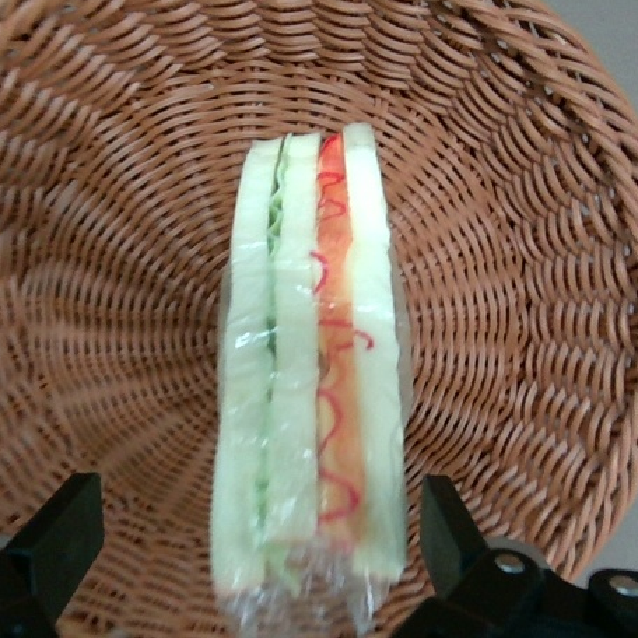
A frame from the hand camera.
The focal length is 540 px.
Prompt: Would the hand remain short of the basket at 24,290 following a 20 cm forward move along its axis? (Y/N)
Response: N

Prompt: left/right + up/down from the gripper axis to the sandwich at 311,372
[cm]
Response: 1.3 cm to the right / 3.9 cm up

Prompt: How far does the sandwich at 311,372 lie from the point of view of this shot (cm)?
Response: 14.3 cm

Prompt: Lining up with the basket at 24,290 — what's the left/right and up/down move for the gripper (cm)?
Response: 11.0 cm to the left / 4.8 cm up

